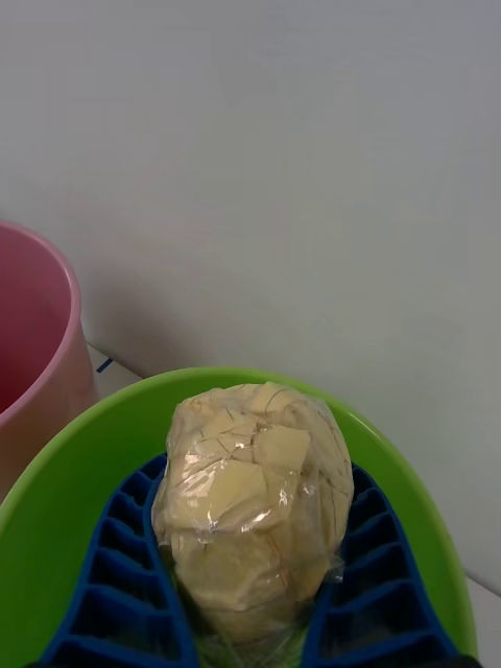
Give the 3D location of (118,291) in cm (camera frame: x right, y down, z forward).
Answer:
(-10.7, -3.8, 34.4)

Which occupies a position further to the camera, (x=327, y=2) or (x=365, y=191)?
(x=365, y=191)

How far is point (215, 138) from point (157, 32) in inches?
2.08

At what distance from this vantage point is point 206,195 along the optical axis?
23.6cm

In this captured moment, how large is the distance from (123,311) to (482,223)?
0.280 metres

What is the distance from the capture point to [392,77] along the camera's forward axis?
15.7 centimetres

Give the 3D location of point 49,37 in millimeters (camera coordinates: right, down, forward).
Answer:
(-109, -167, 225)

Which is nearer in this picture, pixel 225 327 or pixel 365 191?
pixel 365 191

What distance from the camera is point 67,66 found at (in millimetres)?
231

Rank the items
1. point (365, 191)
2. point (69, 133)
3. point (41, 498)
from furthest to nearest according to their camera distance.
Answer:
point (69, 133)
point (365, 191)
point (41, 498)

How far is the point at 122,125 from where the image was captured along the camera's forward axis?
23.7 cm

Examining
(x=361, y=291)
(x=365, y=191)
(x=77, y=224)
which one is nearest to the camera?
(x=365, y=191)

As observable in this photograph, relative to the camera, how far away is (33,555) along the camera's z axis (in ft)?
0.457

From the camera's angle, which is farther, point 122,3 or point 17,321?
point 17,321

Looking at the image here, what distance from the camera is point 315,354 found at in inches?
10.57

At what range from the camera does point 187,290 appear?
0.978 feet

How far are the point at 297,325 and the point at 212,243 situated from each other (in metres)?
0.074

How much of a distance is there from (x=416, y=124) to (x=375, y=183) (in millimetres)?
29

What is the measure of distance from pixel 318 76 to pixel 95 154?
0.159 metres

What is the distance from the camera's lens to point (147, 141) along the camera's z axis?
0.235 meters

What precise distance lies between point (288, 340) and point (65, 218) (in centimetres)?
20.3

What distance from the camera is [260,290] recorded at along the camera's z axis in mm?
260

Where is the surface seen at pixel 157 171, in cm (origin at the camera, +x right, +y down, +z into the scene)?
(-5.3, -9.9, 24.5)
